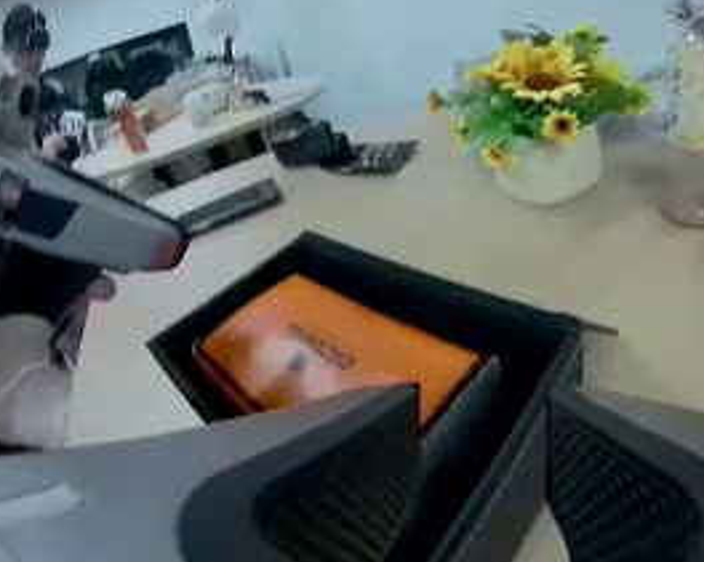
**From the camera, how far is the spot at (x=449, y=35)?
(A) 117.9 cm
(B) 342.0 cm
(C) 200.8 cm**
(A) 117.9 cm

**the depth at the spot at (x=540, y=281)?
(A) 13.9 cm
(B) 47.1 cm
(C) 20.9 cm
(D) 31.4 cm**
(D) 31.4 cm

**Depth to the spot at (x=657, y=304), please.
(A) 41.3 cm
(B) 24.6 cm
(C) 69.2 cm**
(B) 24.6 cm

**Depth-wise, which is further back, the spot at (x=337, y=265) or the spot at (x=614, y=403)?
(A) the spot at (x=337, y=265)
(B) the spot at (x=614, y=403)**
(A) the spot at (x=337, y=265)

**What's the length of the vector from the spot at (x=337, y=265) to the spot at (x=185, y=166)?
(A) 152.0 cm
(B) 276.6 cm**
(A) 152.0 cm

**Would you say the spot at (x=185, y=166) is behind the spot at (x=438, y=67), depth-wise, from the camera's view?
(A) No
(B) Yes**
(B) Yes

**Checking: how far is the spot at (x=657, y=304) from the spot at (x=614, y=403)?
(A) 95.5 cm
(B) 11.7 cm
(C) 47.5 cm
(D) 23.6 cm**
(D) 23.6 cm

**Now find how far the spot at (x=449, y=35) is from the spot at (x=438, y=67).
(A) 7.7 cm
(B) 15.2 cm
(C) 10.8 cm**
(B) 15.2 cm

